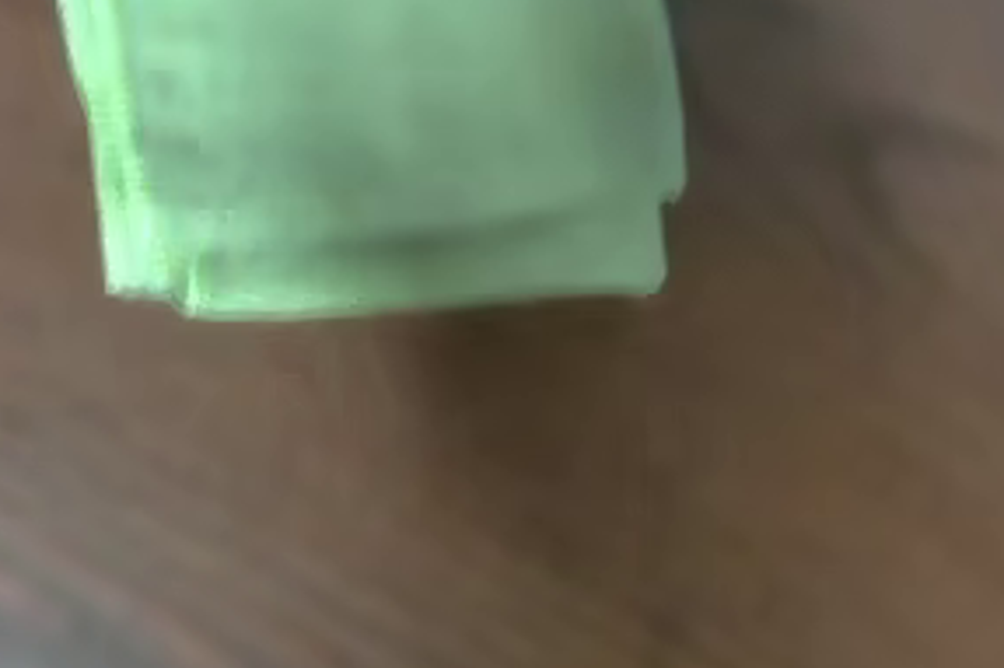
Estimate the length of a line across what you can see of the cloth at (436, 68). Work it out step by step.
Physical size ≈ 15.6 cm
Edges: (81, 85), (669, 58)
Size in the image = sqrt((669 - 81)^2 + (85 - 58)^2) = 589 px
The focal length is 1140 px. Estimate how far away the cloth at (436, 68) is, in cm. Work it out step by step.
Distance from the camera = focal length * physical size / size in the image = 1140 * 15.6 / 589 = 30.2 cm
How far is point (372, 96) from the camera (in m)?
0.304
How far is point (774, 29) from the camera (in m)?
0.386
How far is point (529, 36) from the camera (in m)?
0.312
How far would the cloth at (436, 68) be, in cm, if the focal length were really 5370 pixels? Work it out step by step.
Distance from the camera = focal length * physical size / size in the image = 5370 * 15.6 / 589 = 142.2 cm
